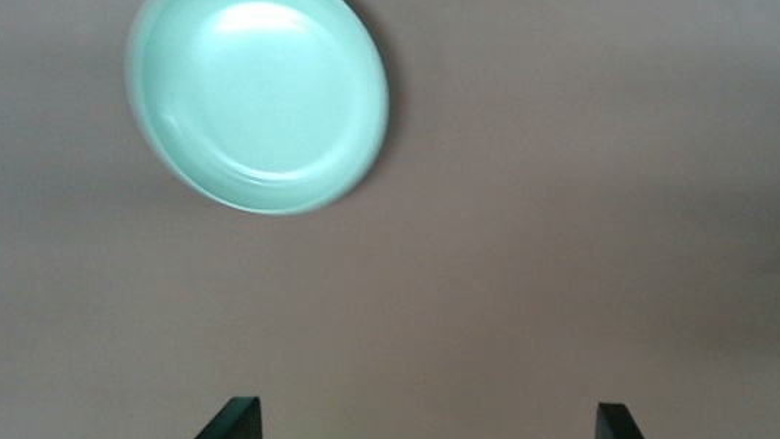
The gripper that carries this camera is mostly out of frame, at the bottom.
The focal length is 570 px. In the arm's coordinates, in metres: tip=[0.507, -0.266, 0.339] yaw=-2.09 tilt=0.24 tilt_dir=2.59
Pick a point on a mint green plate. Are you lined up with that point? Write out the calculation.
Mint green plate: at (258, 78)
Where the gripper would land: (456, 158)
Offset right in the image ≈ -0.160 m
Offset up in the image ≈ 0.071 m
Image right, in the arm's axes = (cos(yaw), sin(yaw)) = (cos(-2.09), sin(-2.09)) = (-0.496, -0.868)
Image up, in the arm's axes = (-sin(yaw), cos(yaw)) = (0.868, -0.496)
Move = offset right × image right + offset up × image up = -0.160 × (-0.496, -0.868) + 0.071 × (0.868, -0.496) = (0.141, 0.104) m
New position = tip + move = (0.507, -0.266) + (0.141, 0.104) = (0.648, -0.162) m
Length of the move = √(0.141² + 0.104²) = 0.175 m
Lined up (within 0.02 m)? 0.175 ≥ 0.02, so no
